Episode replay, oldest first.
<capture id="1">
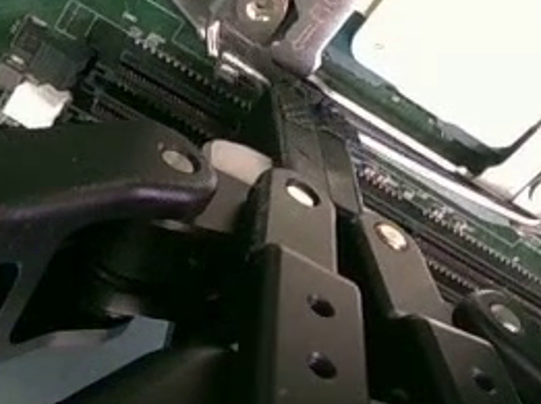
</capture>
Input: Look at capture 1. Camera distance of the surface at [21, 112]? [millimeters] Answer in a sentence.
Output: Looking through the camera, the surface at [21, 112] is about 140mm away.
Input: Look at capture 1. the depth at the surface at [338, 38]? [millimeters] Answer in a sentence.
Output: Seen from the camera, the surface at [338, 38] lies at a depth of 145mm.
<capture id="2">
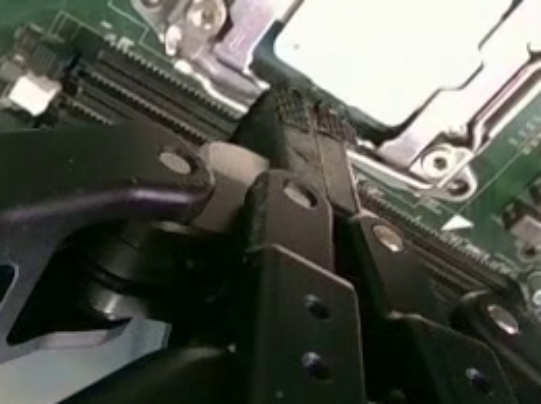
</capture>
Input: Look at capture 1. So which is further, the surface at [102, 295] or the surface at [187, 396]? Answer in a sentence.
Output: Comparing how far the surface at [102, 295] and the surface at [187, 396] are from the camera, the farther is the surface at [102, 295].
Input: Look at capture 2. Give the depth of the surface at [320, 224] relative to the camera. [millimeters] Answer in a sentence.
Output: Seen from the camera, the surface at [320, 224] lies at a depth of 116mm.
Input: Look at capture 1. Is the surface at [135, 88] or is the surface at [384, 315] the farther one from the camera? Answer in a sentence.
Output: When the surface at [135, 88] and the surface at [384, 315] are compared by camera distance, the farther is the surface at [135, 88].
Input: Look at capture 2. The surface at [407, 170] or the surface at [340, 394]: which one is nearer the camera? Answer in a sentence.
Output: Out of the surface at [407, 170] and the surface at [340, 394], closest to the camera is the surface at [340, 394].
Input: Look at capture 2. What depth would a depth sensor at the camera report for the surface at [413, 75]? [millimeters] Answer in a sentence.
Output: The camera sees the surface at [413, 75] at a depth of 192mm.
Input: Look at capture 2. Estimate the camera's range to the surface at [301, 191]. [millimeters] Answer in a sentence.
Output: The depth of the surface at [301, 191] is 123mm.
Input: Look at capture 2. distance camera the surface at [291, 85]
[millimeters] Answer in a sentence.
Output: The surface at [291, 85] is at a depth of 195mm.
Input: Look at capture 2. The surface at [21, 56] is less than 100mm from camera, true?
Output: no
